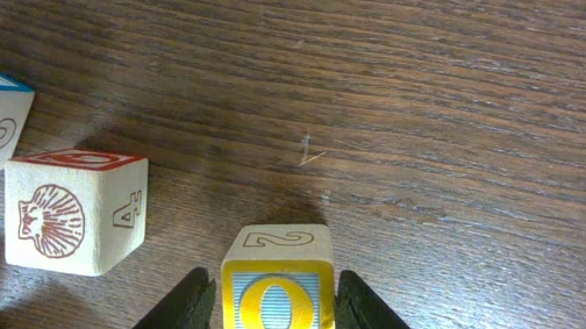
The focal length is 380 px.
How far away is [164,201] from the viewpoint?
13.1 cm

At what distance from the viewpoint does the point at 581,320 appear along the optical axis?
13.0cm

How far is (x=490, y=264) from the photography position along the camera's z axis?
129 millimetres

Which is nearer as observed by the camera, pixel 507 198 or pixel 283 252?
pixel 283 252

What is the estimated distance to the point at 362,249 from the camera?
0.426 ft

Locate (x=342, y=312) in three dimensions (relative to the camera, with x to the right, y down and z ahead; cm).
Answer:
(1.1, 3.3, 8.8)

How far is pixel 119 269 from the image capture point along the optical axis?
13.5cm

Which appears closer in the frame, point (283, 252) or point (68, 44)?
point (283, 252)

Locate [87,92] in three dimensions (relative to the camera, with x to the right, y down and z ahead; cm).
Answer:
(-7.2, -2.5, 12.7)

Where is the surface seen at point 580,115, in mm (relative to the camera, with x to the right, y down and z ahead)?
(89, -15, 121)

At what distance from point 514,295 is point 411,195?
0.05 metres

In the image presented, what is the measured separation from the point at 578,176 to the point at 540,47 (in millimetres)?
42

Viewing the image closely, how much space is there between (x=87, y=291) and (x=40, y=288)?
0.02 meters

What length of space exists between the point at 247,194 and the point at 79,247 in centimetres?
5.3

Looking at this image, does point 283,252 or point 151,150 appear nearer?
point 283,252

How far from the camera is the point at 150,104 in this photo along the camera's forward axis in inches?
4.97

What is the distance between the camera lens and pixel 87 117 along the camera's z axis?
128mm

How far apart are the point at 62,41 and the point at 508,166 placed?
155mm

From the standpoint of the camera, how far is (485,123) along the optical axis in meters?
0.12

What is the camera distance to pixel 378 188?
12.7 cm
